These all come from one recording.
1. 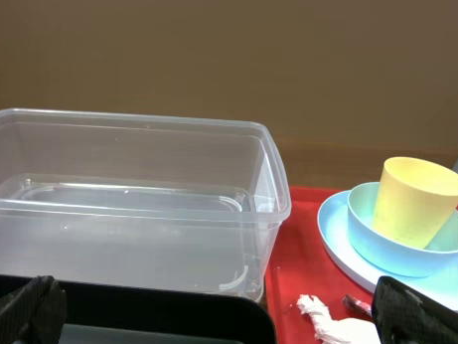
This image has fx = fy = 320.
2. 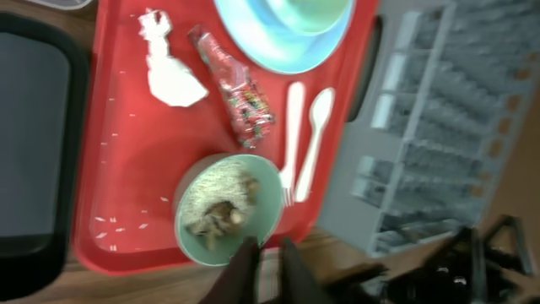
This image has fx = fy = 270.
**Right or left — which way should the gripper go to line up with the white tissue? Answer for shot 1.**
right

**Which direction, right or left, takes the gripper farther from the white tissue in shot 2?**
right

